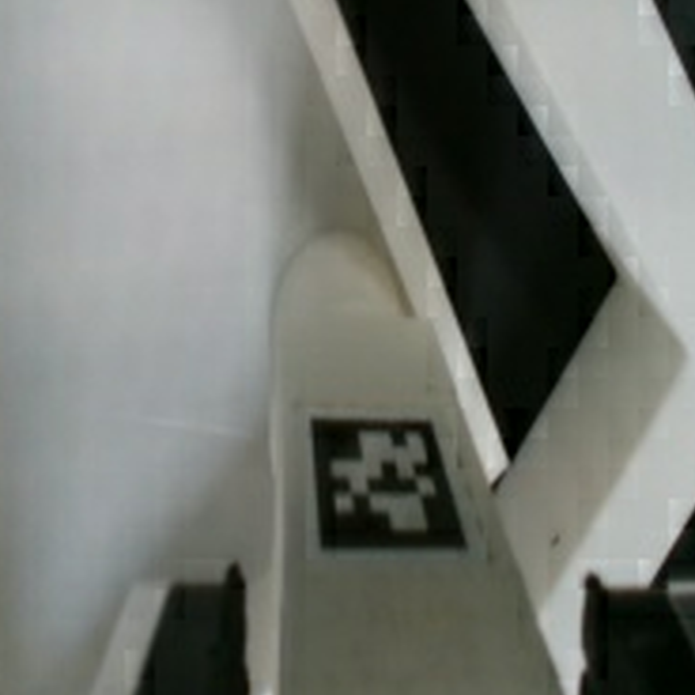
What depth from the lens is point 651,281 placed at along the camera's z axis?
12.7 centimetres

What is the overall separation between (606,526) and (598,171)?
0.049 metres

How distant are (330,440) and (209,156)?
6.0 cm

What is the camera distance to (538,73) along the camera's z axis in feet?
0.371

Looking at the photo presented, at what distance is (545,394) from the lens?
164mm

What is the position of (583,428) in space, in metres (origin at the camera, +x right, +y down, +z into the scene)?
(0.060, 0.012, 0.150)

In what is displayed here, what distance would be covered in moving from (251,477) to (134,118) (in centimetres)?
5.6

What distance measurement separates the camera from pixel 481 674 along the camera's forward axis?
66 millimetres

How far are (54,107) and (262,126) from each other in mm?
43

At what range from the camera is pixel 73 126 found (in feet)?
0.423

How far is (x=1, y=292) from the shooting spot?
0.442 feet

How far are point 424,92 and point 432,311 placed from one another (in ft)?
0.097

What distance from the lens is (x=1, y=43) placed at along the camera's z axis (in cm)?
12.4

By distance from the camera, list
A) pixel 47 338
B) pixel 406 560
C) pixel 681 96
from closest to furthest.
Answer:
pixel 406 560 → pixel 681 96 → pixel 47 338

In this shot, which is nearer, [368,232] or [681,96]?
[681,96]

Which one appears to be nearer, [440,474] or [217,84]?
[440,474]

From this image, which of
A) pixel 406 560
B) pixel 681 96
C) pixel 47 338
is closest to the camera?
pixel 406 560

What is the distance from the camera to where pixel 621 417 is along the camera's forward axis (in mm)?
142

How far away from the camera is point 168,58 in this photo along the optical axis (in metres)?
0.128

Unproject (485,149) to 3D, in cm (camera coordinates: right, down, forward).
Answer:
(3.4, -2.8, 14.6)

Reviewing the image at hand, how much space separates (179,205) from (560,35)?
0.273 ft

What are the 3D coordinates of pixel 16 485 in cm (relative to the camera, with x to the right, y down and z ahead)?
(-7.8, 1.8, 14.5)

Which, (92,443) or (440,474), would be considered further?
(92,443)
